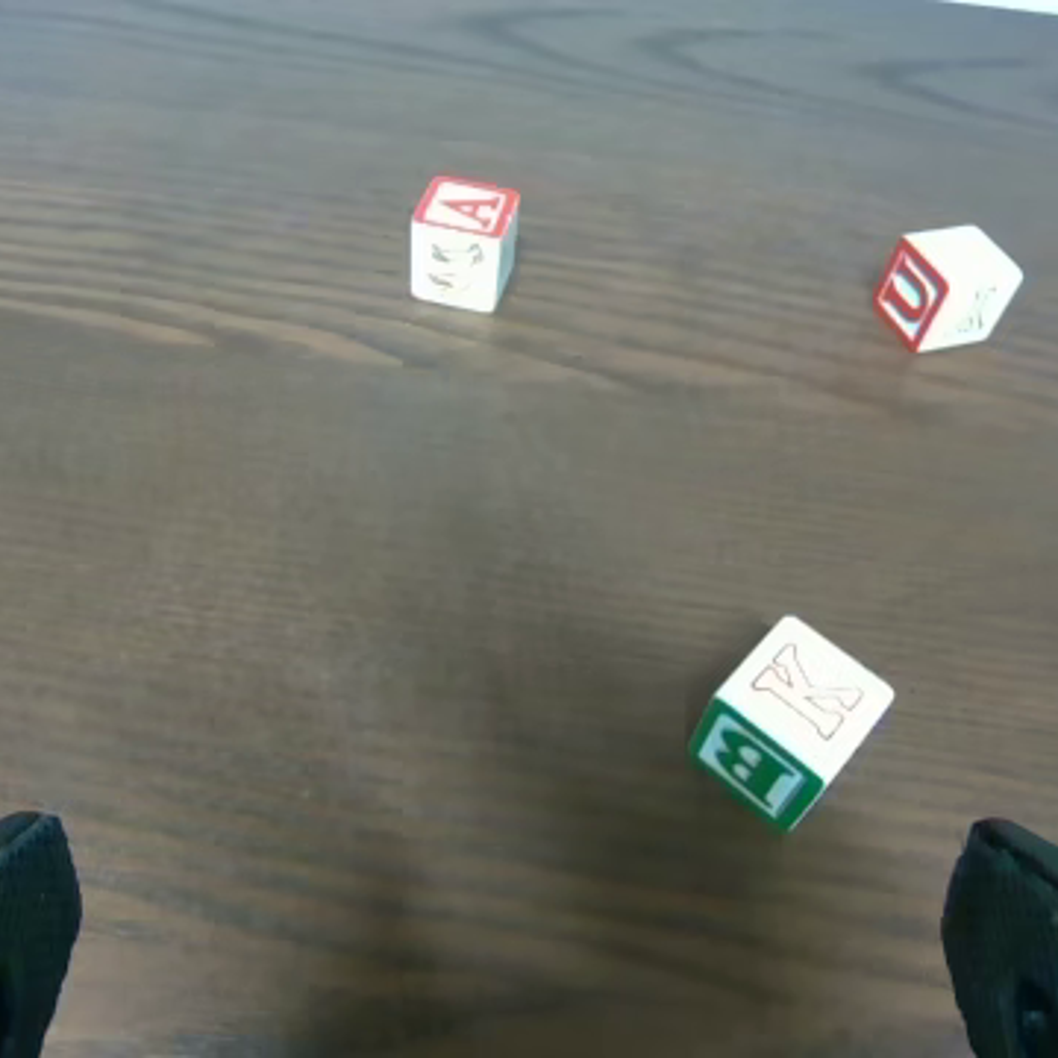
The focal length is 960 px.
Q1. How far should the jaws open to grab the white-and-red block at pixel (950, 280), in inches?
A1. 1.7 inches, roughly.

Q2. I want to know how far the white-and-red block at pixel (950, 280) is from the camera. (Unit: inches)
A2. Looks like 12.2 inches.

